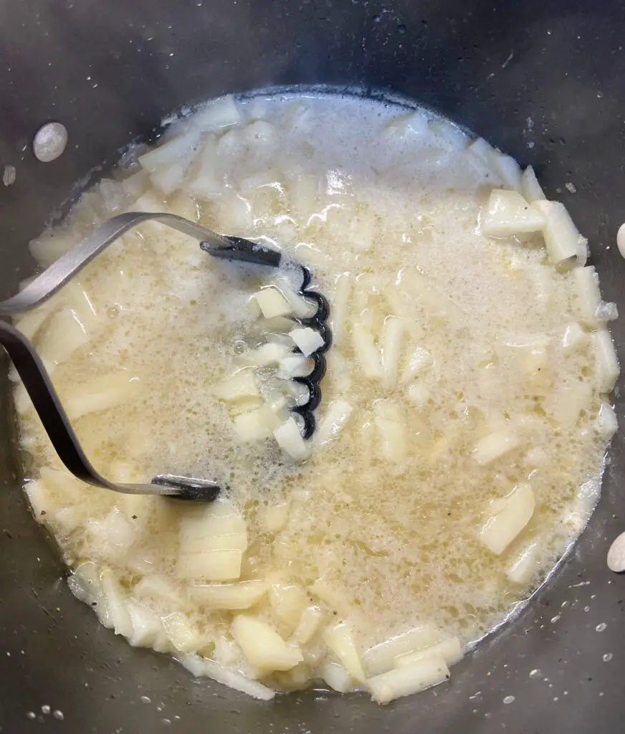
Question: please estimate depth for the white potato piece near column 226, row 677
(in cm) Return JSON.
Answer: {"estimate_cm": 33.7}

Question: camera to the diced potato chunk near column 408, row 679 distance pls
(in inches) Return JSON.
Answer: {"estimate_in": 13.2}

